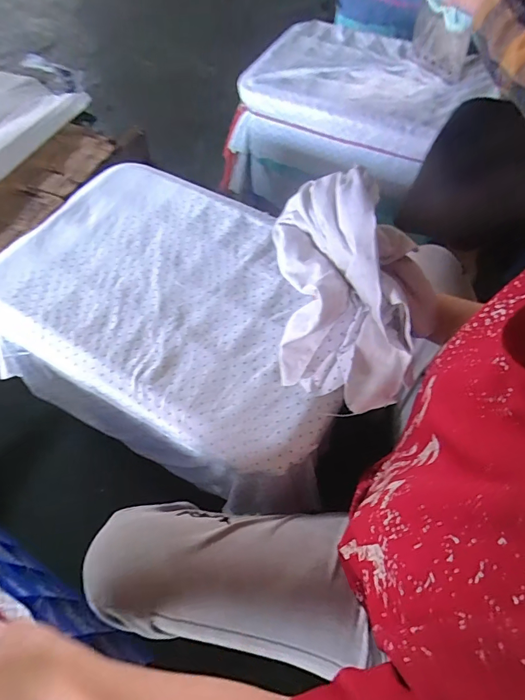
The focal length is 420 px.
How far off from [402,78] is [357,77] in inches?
4.30

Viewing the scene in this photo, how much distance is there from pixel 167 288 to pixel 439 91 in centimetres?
80.6

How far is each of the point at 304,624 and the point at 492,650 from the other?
0.33 m

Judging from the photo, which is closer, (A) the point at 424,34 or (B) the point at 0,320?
(B) the point at 0,320

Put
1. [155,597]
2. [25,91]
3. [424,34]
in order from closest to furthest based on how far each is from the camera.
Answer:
[155,597], [424,34], [25,91]

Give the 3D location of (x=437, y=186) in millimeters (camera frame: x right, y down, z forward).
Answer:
(357, -333, 849)

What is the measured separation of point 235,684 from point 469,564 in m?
0.24

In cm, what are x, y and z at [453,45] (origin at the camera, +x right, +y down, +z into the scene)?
(46.0, -73.4, 100.3)

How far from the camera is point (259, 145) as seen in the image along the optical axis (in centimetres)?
105.8

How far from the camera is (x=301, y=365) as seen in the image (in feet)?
1.54

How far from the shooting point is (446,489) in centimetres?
23.5

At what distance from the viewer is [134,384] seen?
589mm

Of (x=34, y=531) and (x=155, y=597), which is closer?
(x=155, y=597)

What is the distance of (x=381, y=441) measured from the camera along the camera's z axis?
34.40 inches

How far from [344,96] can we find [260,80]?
20.3cm

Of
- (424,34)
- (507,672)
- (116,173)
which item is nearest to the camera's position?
(507,672)

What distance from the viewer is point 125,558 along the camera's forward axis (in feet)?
1.39

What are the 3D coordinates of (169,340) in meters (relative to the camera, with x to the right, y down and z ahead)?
(-0.142, -0.015, 0.630)

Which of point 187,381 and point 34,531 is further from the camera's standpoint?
point 34,531

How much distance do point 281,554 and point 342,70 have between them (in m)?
1.09

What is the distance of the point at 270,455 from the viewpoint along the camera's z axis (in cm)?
54.0

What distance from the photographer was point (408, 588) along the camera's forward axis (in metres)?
0.23

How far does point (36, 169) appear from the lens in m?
1.21
